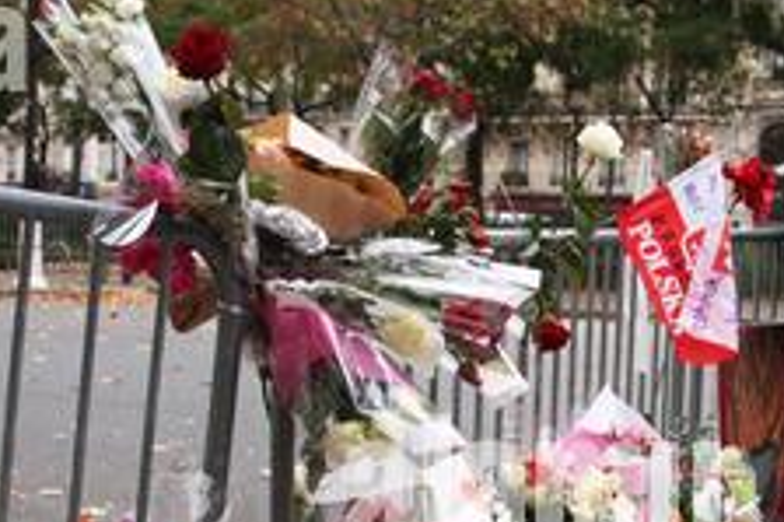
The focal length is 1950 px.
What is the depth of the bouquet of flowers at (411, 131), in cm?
414.5
